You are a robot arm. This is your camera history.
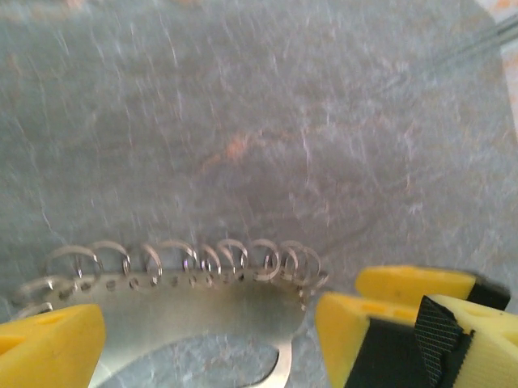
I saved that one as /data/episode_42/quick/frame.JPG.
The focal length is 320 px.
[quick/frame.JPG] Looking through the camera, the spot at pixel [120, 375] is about 5.6 in away.
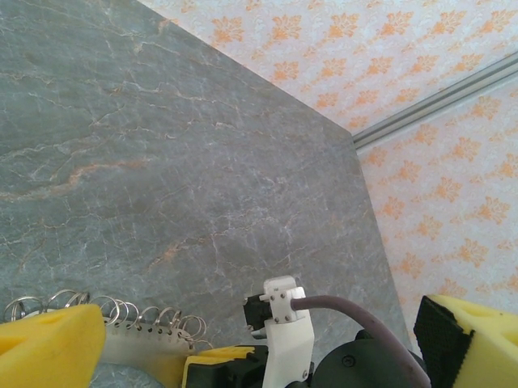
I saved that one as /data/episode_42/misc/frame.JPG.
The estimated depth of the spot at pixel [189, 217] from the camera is 14.1 in.
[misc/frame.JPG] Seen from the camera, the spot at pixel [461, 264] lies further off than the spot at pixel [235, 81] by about 5.2 in.
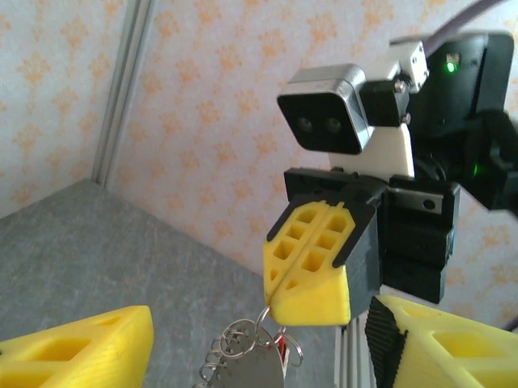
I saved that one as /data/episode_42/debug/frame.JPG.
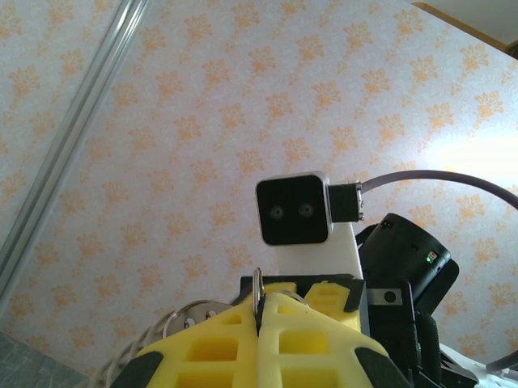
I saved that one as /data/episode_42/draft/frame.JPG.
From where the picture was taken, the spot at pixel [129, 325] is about 26.0 in away.
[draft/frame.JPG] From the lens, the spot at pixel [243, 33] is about 24.4 in away.
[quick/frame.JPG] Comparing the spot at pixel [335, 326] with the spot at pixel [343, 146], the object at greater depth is the spot at pixel [343, 146].
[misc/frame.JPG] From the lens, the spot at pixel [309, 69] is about 23.7 in away.
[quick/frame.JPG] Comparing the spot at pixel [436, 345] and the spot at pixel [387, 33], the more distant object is the spot at pixel [387, 33].
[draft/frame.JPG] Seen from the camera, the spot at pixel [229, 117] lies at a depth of 24.9 in.
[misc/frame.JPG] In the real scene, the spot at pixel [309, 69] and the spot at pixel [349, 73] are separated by 3.5 in, point to point.
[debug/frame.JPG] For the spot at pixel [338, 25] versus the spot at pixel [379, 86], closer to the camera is the spot at pixel [379, 86].
